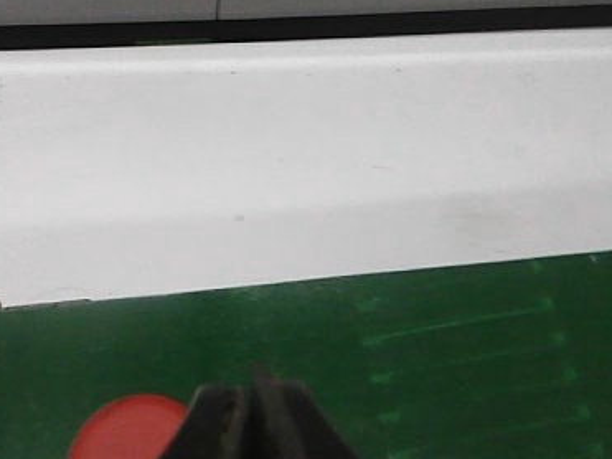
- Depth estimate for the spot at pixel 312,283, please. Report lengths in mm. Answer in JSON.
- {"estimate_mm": 321}
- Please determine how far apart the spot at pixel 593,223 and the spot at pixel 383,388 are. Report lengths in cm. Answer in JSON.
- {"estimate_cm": 19.2}
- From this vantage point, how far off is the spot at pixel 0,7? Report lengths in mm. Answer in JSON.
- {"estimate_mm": 424}
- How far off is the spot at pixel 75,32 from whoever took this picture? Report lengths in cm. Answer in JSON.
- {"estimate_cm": 45.5}
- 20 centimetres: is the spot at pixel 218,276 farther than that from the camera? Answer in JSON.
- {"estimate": true}
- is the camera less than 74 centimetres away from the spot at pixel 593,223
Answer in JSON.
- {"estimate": true}
